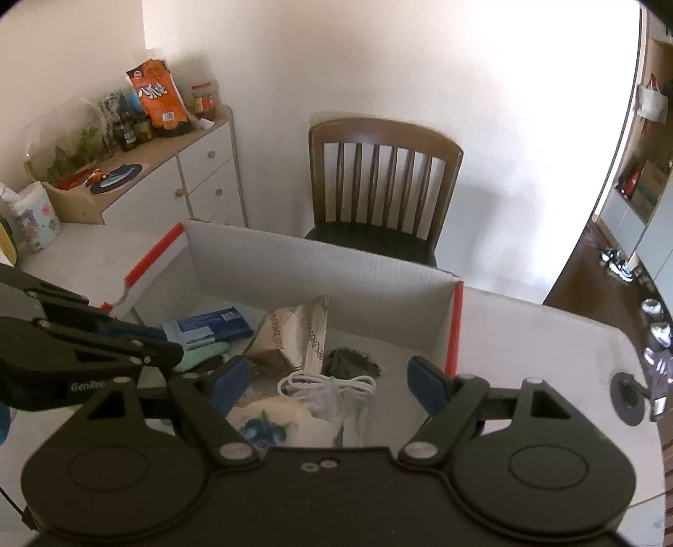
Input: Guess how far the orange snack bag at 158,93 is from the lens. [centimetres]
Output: It's roughly 66.6 centimetres from the lens.
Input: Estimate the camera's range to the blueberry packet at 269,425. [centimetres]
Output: Maybe 17.8 centimetres.
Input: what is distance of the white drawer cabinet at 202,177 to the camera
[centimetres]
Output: Depth: 84.2 centimetres.
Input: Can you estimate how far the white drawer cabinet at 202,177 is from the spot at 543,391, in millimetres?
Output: approx 957 millimetres
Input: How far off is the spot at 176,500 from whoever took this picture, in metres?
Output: Its depth is about 0.039 metres.
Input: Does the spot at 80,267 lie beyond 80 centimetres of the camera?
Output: No.
